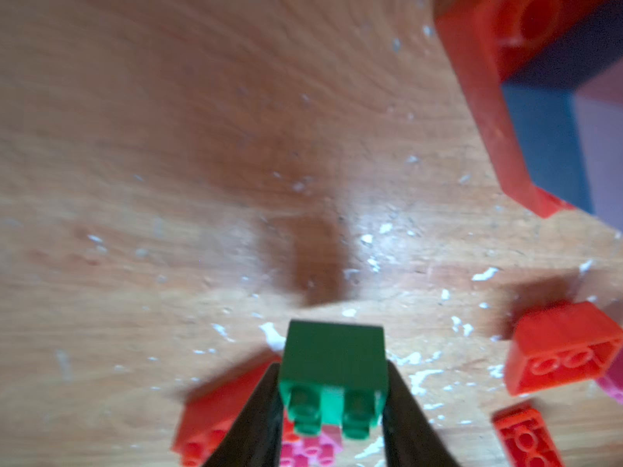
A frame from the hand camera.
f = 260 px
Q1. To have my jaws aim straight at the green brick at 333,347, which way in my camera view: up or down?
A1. Per the wrist feed, pointing the jaws at the green brick at 333,347 needs a move up.

